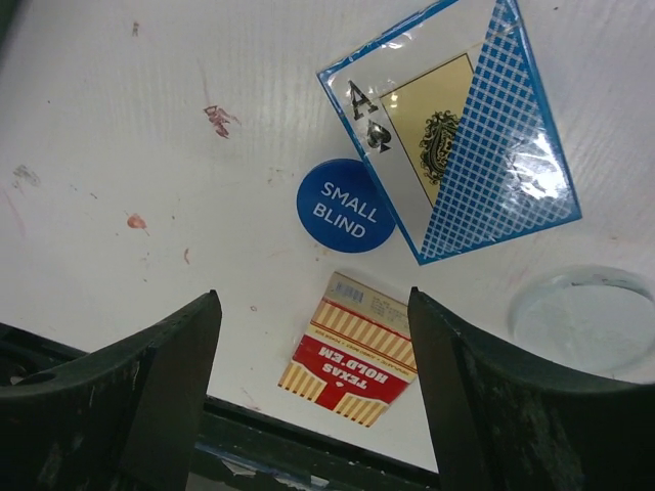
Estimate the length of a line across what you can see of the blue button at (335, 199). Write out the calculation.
True size: about 4.8 cm
Edges: (317, 165), (364, 251)
Apparent size = sqrt((364 - 317)^2 + (251 - 165)^2) = 98 px
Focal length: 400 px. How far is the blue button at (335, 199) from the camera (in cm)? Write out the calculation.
Depth = focal length * true size / apparent size = 400 * 4.8 / 98 = 19.6 cm
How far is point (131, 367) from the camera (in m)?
0.083
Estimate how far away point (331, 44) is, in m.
0.153
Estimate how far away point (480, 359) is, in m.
0.083
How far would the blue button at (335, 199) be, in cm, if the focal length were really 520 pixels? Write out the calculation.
Depth = focal length * true size / apparent size = 520 * 4.8 / 98 = 25.5 cm
